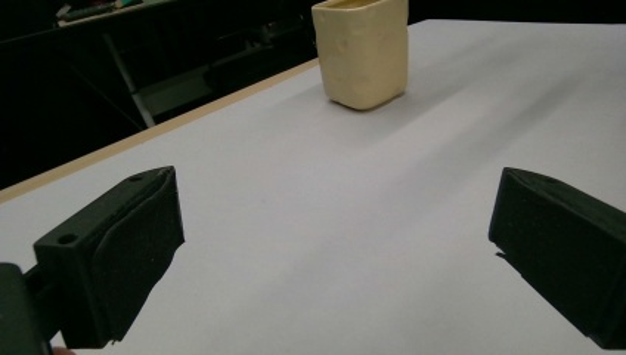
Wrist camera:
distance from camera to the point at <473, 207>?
about 22.7 cm
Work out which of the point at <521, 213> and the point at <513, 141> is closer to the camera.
the point at <521, 213>
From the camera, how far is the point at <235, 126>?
about 40.1 cm
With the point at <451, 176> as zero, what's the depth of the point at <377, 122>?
about 9.3 cm
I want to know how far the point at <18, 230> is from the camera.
about 29.6 cm
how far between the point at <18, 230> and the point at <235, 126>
about 23.4 cm
